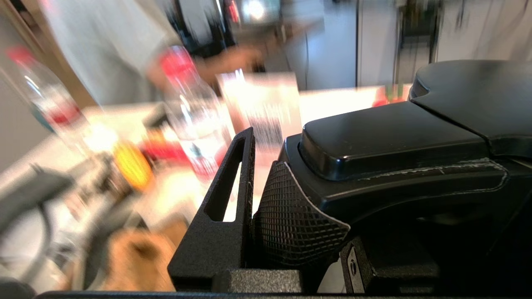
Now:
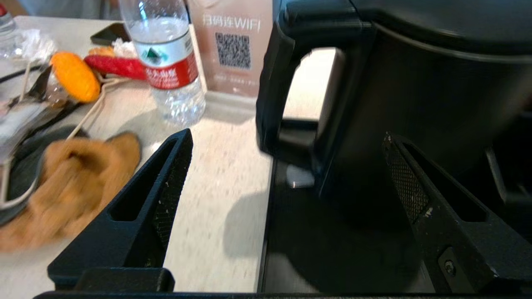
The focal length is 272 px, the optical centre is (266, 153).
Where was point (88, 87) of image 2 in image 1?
[142, 173]
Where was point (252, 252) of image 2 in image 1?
out of view
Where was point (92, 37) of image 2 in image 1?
[144, 120]
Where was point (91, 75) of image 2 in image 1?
[144, 162]
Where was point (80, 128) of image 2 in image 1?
[137, 214]
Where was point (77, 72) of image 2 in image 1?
[132, 161]
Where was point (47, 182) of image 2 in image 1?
[111, 274]
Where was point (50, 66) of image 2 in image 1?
[113, 158]
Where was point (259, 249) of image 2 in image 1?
out of view
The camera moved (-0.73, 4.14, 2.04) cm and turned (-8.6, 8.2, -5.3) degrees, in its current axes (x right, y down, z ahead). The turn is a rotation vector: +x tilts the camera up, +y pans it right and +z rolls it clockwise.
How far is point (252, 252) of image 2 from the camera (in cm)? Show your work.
Match in image 1: out of view, so can't triangulate
Depth by eye ≈ 25.3 cm
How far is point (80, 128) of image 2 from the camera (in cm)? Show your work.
Match in image 1: (137, 214)
Lens distortion: small
Corrected for the turn = (137, 214) rotated by (8.6, -8.2, 5.3) degrees = (85, 161)
Disparity in y = 161 - 128 = 33 px
Pixels from centre = 161 - 153 = 8 px
Depth = (focal length × move down - pixels from centre × move ahead) / disparity = (272 × 4.14 - 8 × 2.04) / 33 = (1126.08 - 16.32) / 33 = 1109.76 / 33 = 33.6 cm
